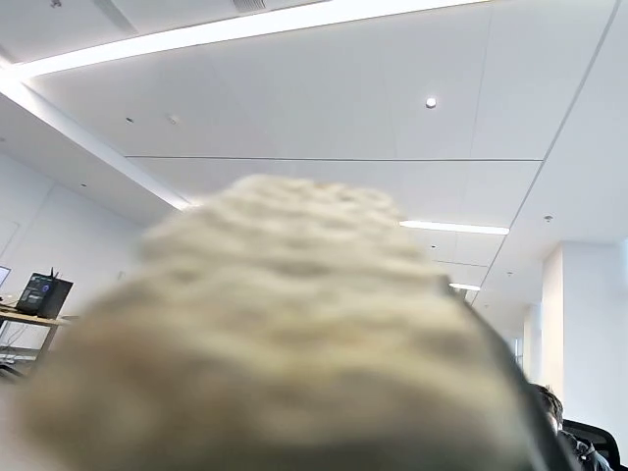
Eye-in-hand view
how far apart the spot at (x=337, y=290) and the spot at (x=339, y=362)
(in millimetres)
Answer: The actual distance between the spot at (x=337, y=290) and the spot at (x=339, y=362) is close to 27 millimetres.
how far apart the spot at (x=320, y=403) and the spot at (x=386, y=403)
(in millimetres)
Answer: The actual distance between the spot at (x=320, y=403) and the spot at (x=386, y=403) is close to 15 millimetres.
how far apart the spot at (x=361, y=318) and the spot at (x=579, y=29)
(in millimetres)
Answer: The actual distance between the spot at (x=361, y=318) and the spot at (x=579, y=29) is close to 1820 millimetres.
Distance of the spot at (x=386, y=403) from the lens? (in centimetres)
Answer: Measured from the camera, the spot at (x=386, y=403) is 6.8 centimetres away.
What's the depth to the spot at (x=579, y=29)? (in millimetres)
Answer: In this image, the depth of the spot at (x=579, y=29) is roughly 1213 millimetres.
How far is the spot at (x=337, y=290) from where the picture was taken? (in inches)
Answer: The spot at (x=337, y=290) is at a depth of 3.8 inches.
